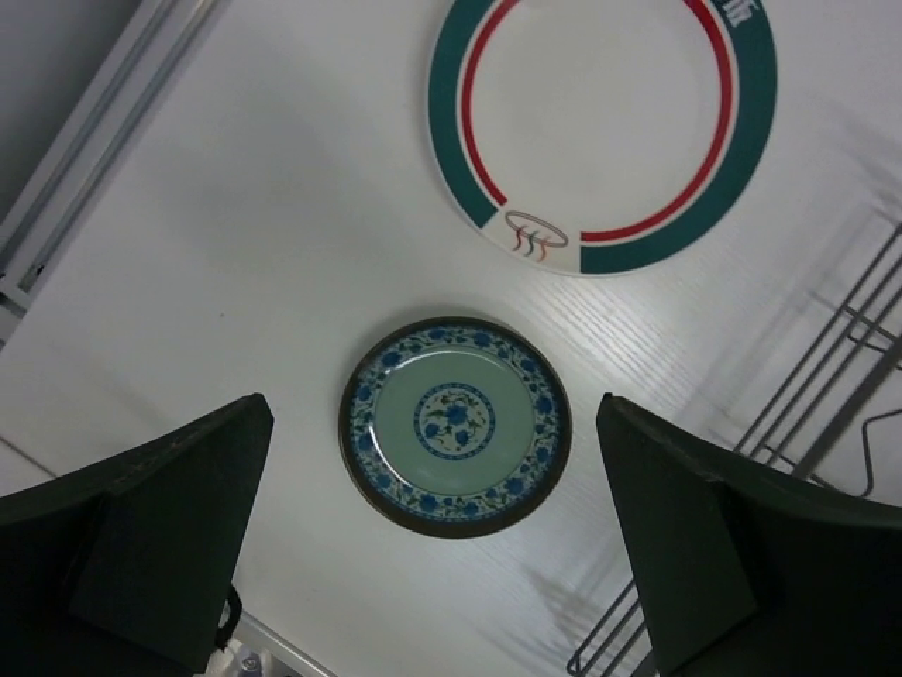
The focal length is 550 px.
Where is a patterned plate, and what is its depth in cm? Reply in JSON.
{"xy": [455, 415], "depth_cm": 37.0}
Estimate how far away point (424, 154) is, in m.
0.34
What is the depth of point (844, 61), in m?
0.33
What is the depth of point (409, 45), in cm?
32.9
